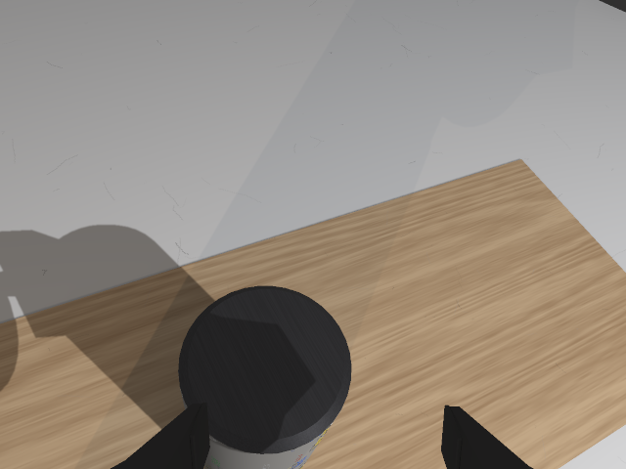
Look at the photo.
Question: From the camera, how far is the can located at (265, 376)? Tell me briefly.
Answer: Estimated at 20.2 cm.

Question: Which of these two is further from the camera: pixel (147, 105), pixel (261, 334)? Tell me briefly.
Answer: Pixel (147, 105) is farther.

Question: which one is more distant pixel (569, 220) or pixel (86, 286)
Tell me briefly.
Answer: It's pixel (569, 220).

